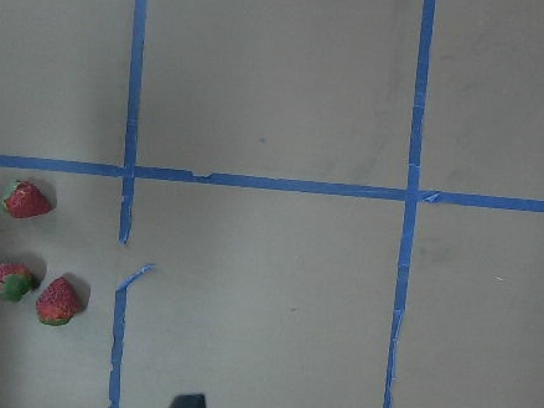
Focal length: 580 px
> Let's figure out how wide the strawberry at (24, 201) is.
The strawberry at (24, 201) is roughly 3.1 cm across.
> How far is the strawberry at (24, 201) from where the picture was taken?
The strawberry at (24, 201) has a depth from the camera of 46.8 cm.
